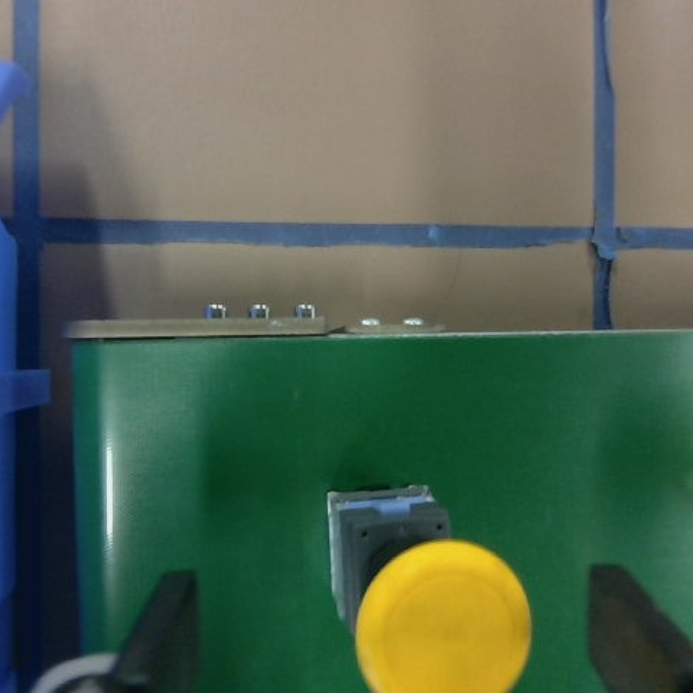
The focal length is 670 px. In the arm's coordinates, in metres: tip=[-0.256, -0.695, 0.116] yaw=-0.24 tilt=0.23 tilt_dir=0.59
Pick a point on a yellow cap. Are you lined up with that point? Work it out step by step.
Yellow cap: pixel (442, 617)
Spot straight below the gripper: (387, 589)
Error right in the picture ≈ 0.009 m
Error up in the picture ≈ -0.003 m
Picture right, in the arm's axes = (cos(yaw), sin(yaw)) = (cos(-0.24), sin(-0.24)) = (0.971, -0.238)
Picture up, in the arm's axes = (-sin(yaw), cos(yaw)) = (0.238, 0.971)
Move = error right × picture right + error up × picture up = 0.009 × (0.971, -0.238) + (-0.003) × (0.238, 0.971) = (0.008, -0.005) m
Target = tip + move = (-0.256, -0.695) + (0.008, -0.005) = (-0.248, -0.700) m
Length of the move = √(0.008² + (-0.005)²) = 0.009 m
Lined up (within 0.02 m)? 0.009 < 0.02, so yes
